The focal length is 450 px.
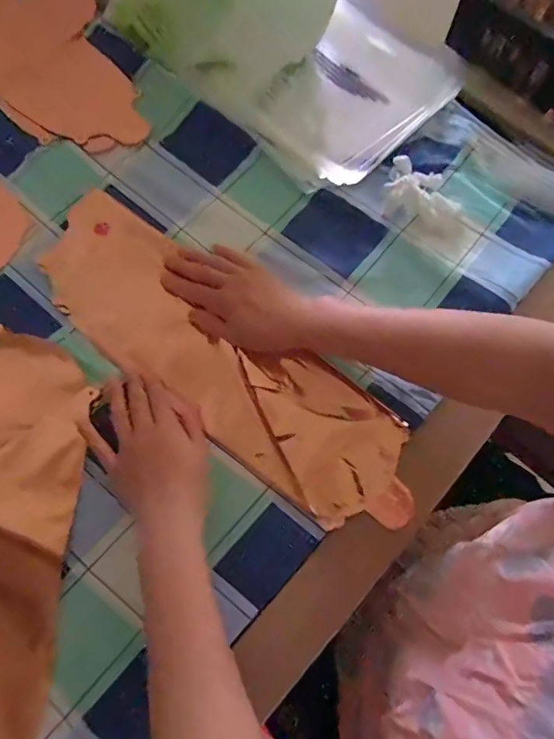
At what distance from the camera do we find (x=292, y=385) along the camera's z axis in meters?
0.437

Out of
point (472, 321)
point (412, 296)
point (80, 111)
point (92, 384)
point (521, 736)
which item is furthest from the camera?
point (80, 111)

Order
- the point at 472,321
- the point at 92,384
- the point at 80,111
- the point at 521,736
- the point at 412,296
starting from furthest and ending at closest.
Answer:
1. the point at 80,111
2. the point at 412,296
3. the point at 92,384
4. the point at 472,321
5. the point at 521,736

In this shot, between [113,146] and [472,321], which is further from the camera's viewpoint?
[113,146]

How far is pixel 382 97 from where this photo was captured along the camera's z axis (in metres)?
0.523

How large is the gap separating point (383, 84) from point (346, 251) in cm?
21.9

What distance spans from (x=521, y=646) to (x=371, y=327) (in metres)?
0.260

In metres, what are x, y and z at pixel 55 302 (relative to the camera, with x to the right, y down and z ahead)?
(-0.219, -0.067, 0.447)

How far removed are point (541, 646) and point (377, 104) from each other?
0.533m

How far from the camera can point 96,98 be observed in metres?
0.523

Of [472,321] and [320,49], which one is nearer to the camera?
[472,321]

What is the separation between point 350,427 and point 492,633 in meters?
0.187

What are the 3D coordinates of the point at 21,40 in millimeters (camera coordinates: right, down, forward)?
(-311, -401, 550)

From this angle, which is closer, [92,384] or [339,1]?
[92,384]

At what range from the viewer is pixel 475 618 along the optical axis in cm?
34.8

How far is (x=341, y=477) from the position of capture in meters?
0.415

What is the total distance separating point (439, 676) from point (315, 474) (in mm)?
173

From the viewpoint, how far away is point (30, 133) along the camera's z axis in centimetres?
50.5

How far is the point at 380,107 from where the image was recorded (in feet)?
1.708

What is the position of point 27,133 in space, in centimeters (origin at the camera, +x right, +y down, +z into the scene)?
(-27.9, -26.3, 50.4)

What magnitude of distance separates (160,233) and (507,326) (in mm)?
345

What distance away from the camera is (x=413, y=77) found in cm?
53.0

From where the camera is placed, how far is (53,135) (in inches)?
19.82
